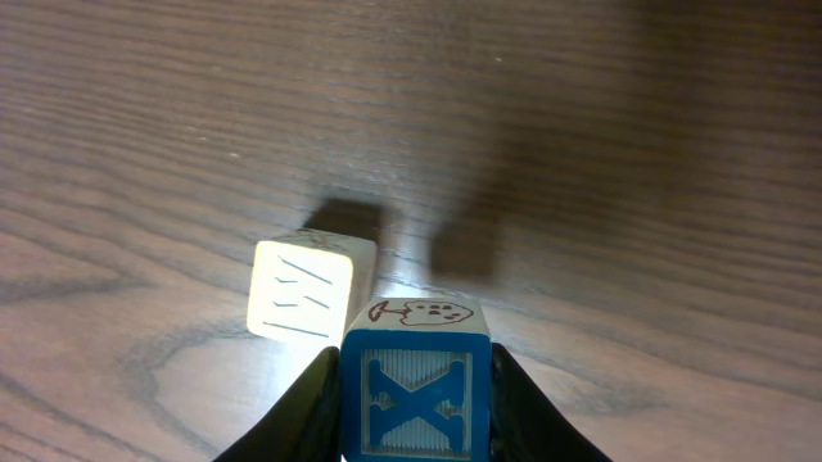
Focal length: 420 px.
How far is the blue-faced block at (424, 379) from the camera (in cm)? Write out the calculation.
Actual span ≈ 3.0 cm
Opposite edges: (342, 379), (489, 379)
Apparent span = 489 − 342 = 147 px
Distance from the camera = focal length × actual span ÷ apparent span = 420 × 3.0 ÷ 147 = 8.6 cm
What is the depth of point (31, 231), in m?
0.172
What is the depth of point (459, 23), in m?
0.135
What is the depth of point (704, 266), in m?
0.132
